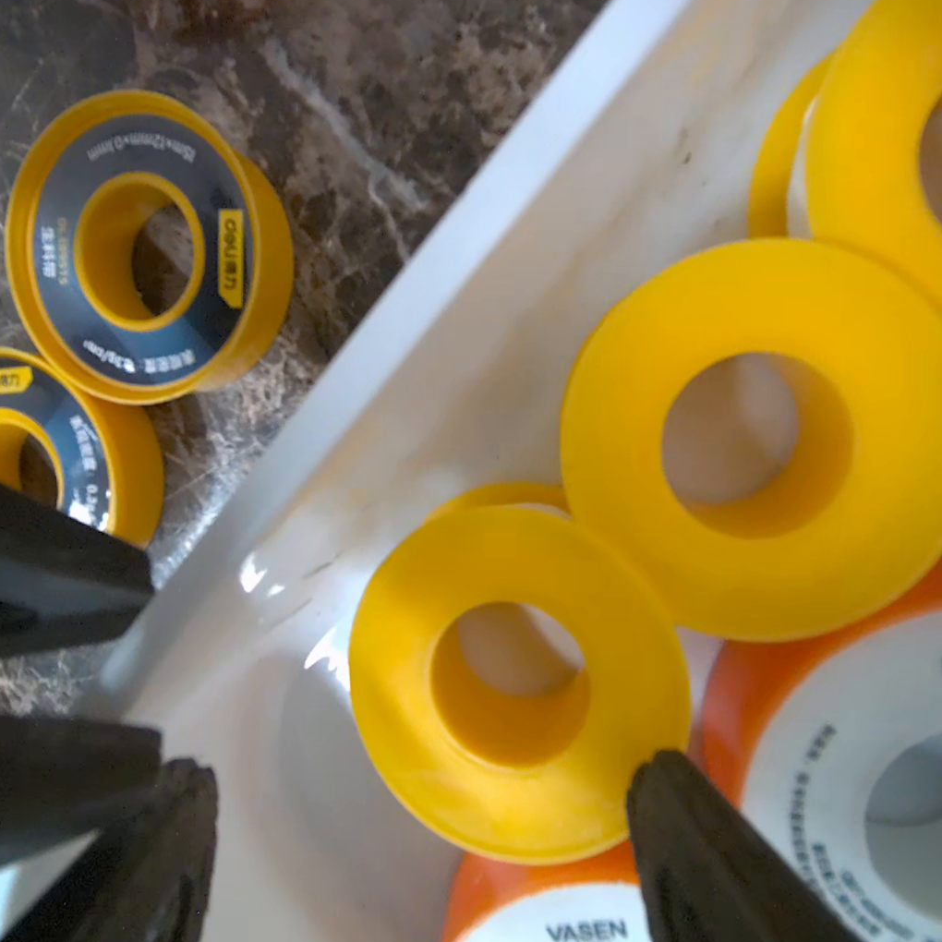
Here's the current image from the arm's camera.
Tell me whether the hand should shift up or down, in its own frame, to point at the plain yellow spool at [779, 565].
up

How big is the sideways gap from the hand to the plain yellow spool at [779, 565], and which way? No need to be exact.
right by 5 centimeters

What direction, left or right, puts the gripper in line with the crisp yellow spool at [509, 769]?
right

